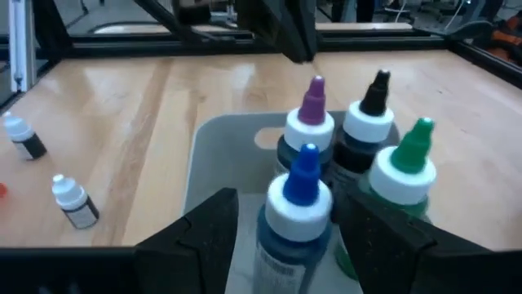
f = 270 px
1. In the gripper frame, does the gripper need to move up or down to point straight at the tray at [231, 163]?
Down.
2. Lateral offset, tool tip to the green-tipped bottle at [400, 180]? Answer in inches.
2.0 inches right.
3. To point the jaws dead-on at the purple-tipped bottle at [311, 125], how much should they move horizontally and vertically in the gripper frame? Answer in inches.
0.6 inches right; 0.7 inches up.
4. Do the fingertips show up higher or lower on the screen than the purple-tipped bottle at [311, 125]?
Lower.
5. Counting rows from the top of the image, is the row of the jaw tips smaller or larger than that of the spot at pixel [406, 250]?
Smaller.
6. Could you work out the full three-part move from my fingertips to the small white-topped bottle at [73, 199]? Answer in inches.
5.7 inches left; 1.7 inches down; 2.6 inches forward.
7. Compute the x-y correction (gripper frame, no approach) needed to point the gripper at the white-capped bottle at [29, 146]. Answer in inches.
9.3 inches left; 1.2 inches down.
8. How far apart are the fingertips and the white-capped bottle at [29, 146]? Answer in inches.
10.9 inches.
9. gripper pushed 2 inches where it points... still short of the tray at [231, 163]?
Yes.
